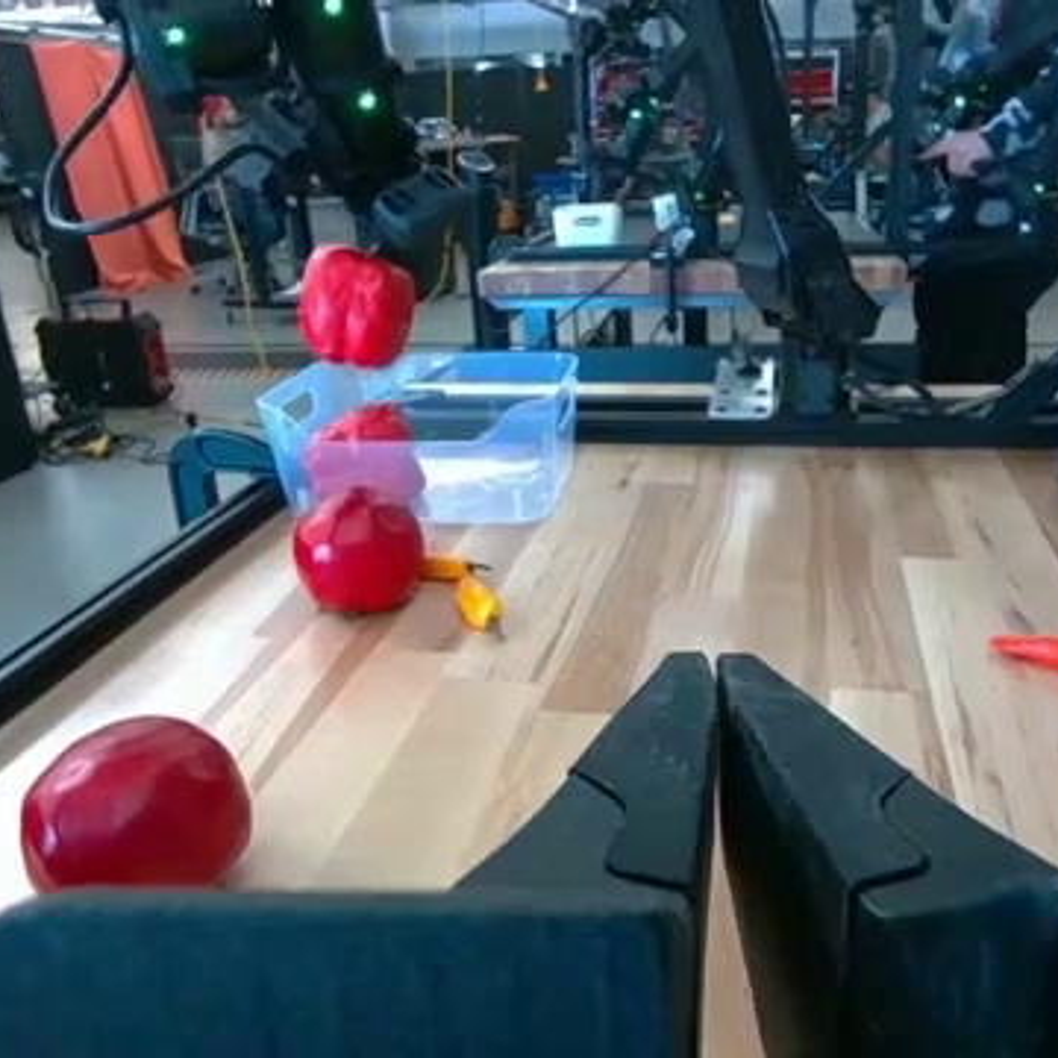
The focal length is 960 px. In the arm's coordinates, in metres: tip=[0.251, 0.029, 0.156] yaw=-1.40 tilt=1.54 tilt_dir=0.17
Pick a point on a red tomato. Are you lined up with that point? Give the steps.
Red tomato: at (139, 812)
Going straight down, the gripper lands: below the image
Gap right in the image ≈ -0.167 m
Gap up in the image ≈ 0.142 m
Image right, in the arm's axes = (cos(yaw), sin(yaw)) = (cos(-1.40), sin(-1.40)) = (0.170, -0.985)
Image up, in the arm's axes = (-sin(yaw), cos(yaw)) = (0.985, 0.170)
Move = gap right · image right + gap up · image up = -0.167 · (0.170, -0.985) + 0.142 · (0.985, 0.170) = (0.111, 0.189) m
Goal = tip + move = (0.251, 0.029) + (0.111, 0.189) = (0.362, 0.218) m
Length of the move = √(0.111² + 0.189²) = 0.219 m
Lined up (within 0.02 m)? 0.219 ≥ 0.02, so no
